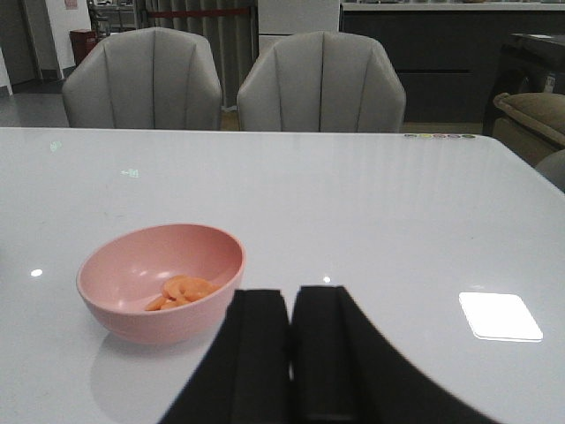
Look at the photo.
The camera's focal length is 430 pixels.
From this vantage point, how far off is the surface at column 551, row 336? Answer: 37.1cm
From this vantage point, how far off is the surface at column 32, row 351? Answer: 35.6cm
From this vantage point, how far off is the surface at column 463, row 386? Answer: 32.4cm
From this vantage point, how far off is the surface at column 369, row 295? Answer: 42.0cm
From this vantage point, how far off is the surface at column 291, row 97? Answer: 131.8cm
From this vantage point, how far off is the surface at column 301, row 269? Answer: 45.9cm
